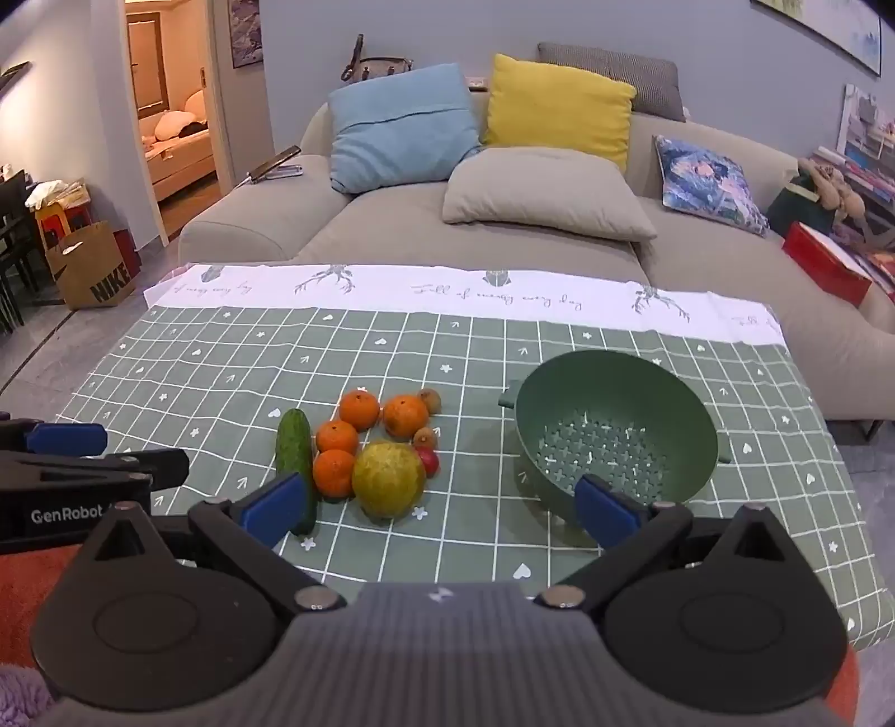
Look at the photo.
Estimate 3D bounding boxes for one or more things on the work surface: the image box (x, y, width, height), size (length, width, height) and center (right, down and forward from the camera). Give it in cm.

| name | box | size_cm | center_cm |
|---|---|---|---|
| yellow round fruit | [352, 442, 74, 76] | [6.0, 4.9, 6.1] | [-4.9, 11.0, 35.4] |

